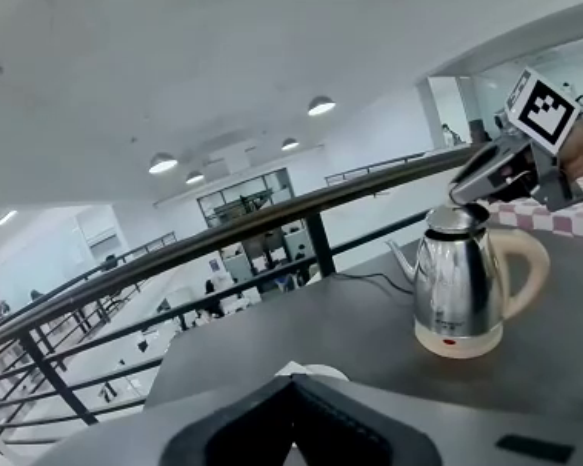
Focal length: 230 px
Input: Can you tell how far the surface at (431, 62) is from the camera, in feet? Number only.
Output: 10.2
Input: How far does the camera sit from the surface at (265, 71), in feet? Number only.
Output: 11.9
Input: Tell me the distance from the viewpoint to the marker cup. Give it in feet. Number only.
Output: not in this picture
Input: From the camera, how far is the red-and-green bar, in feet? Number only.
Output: not in the image
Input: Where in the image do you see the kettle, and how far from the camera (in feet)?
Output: (462, 276), 0.9 feet
